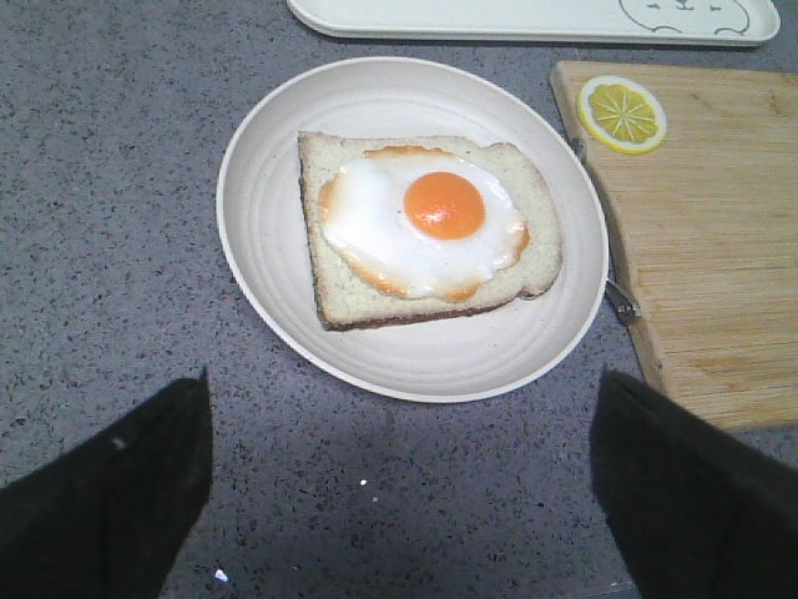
The distance separating the fried egg near (425, 225) and the thick bread slice near (347, 302) is roughly 56 mm.
The lemon slice near (619, 111) lies at roughly 385 mm from the camera.
The thick bread slice near (347, 302) is roughly 135 mm across.
The real width of the plate near (480, 356) is roughly 196 mm.
